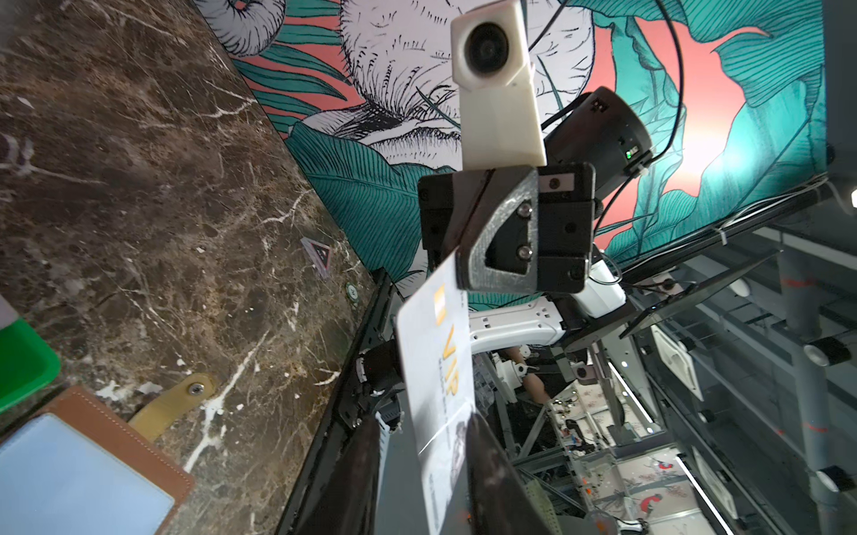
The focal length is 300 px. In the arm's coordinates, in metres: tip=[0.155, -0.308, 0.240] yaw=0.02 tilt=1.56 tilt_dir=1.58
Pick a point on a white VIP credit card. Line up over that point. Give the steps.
White VIP credit card: pixel (433, 320)
Going straight down, the gripper lands at: (416, 431)
Offset right in the image ≈ -0.022 m, after correcting for the viewing angle (in raw pixels, the point is right of the landing spot)
Offset up in the image ≈ 0.015 m
Image right, in the arm's axes = (cos(yaw), sin(yaw)) = (cos(0.02), sin(0.02)) = (1.000, 0.020)
Image up, in the arm's axes = (-sin(yaw), cos(yaw)) = (-0.020, 1.000)
Move = offset right × image right + offset up × image up = -0.022 × (1.000, 0.020) + 0.015 × (-0.020, 1.000) = (-0.022, 0.015) m
Target = tip + move = (0.155, -0.308) + (-0.022, 0.015) = (0.133, -0.293) m
Distance to move = √((-0.022)² + 0.015²) = 0.027 m
Lined up already (within 0.02 m)? 0.027 ≥ 0.02, so no
